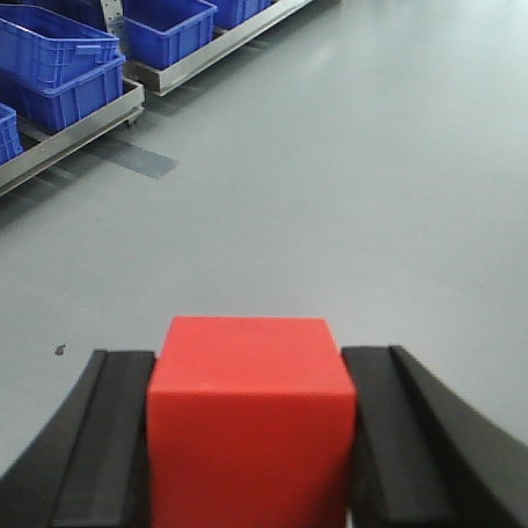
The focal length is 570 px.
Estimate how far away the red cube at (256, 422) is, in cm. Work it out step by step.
Actual size ≈ 3.6 cm
Endpoints: (148, 422), (353, 422)
Size in the image = 353 − 148 = 205 px
Depth = focal length × actual size / size in the image = 570 × 3.6 / 205 = 10.0 cm
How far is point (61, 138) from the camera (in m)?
1.899
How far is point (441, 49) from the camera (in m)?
2.689
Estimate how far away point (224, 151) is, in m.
2.146
